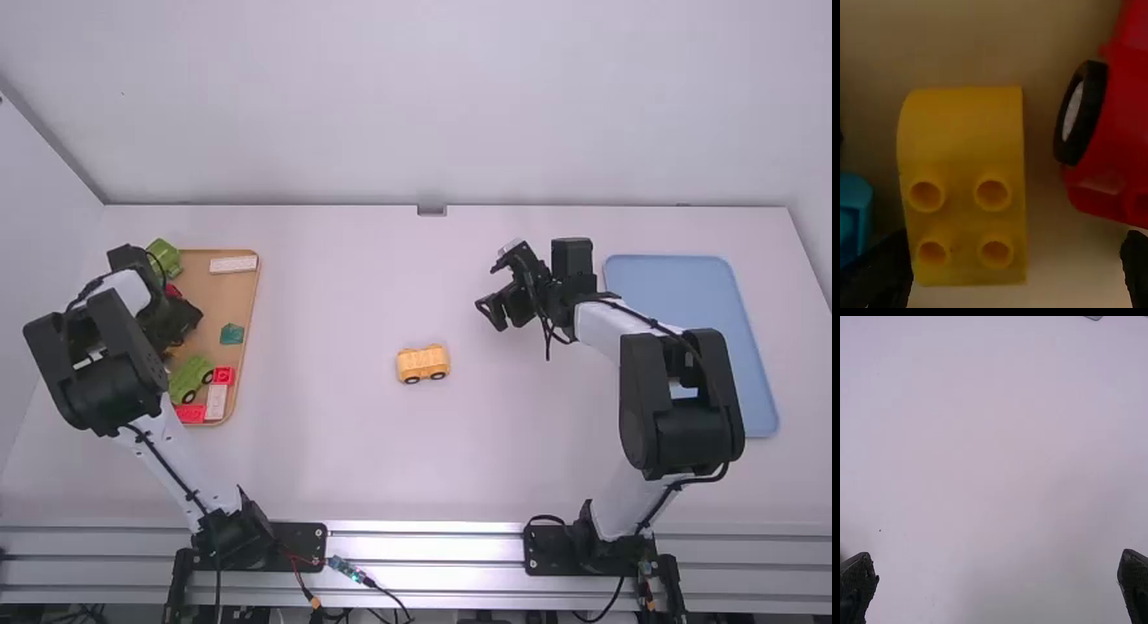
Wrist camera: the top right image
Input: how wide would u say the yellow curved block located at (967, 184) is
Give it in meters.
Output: 0.031m
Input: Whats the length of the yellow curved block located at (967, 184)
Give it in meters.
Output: 0.055m
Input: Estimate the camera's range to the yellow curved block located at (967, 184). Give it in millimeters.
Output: 71mm
